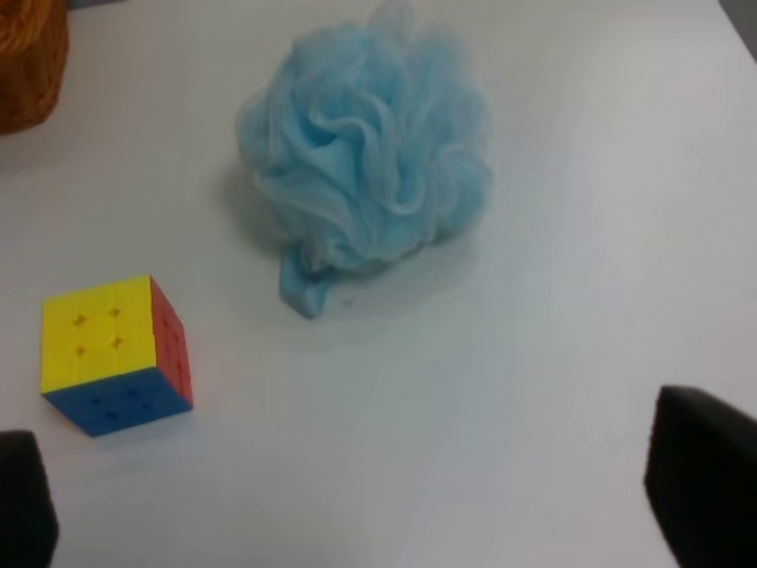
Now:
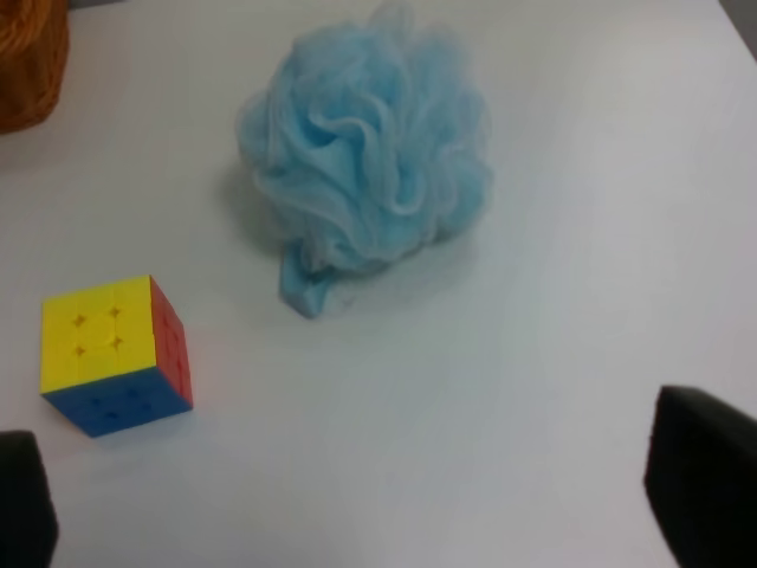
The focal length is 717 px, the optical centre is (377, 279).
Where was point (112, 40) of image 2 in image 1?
out of view
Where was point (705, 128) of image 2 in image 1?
out of view
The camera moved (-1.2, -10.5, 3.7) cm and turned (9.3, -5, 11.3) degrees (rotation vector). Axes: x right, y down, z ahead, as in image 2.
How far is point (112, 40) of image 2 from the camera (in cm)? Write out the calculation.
Same point in image 1: out of view, so can't triangulate
Estimated depth: about 47.4 cm
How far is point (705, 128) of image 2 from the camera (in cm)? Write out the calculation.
Same point in image 1: out of view, so can't triangulate
Estimated depth: about 40.7 cm
